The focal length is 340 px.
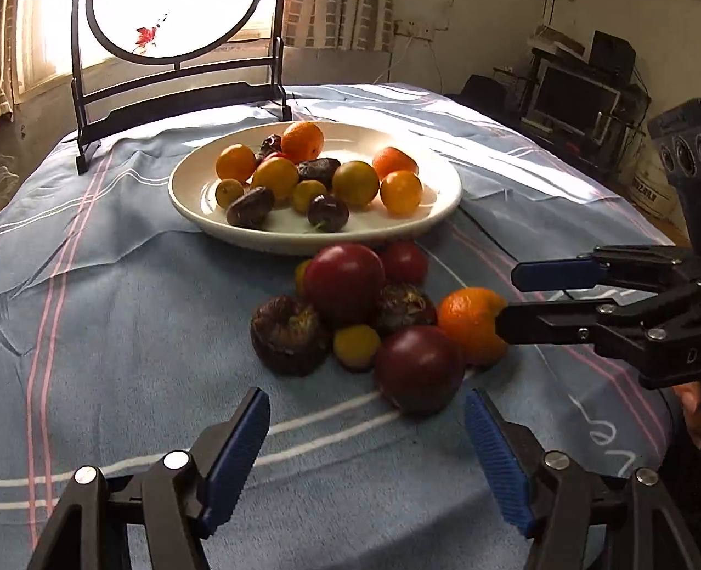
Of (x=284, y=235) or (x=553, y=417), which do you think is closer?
(x=553, y=417)

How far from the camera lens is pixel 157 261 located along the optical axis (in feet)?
0.707

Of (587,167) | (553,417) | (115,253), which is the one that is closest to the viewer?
(553,417)

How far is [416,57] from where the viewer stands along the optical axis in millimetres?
1231

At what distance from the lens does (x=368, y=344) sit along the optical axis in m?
0.159

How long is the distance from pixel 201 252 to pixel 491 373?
0.200 m

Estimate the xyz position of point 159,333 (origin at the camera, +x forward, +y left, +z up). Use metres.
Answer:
(0.174, 0.112, -0.026)

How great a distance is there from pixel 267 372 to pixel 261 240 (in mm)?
77

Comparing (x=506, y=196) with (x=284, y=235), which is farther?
(x=506, y=196)

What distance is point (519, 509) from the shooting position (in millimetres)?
58

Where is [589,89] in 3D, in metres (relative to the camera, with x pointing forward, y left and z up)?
(1.061, -1.069, 0.927)

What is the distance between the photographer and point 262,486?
119 mm

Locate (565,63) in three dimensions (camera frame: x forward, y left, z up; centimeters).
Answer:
(112.6, -101.7, 110.7)

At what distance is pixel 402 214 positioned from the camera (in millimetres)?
267

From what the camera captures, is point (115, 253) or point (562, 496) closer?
point (562, 496)

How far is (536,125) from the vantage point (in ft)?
3.684

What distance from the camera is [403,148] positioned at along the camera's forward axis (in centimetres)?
35.4

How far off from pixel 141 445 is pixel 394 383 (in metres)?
0.123

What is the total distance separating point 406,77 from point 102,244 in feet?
4.673

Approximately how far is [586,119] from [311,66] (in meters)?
1.227

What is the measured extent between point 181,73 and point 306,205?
0.413 metres

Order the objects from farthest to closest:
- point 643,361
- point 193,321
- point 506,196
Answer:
point 506,196 → point 193,321 → point 643,361

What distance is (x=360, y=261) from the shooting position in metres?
0.159
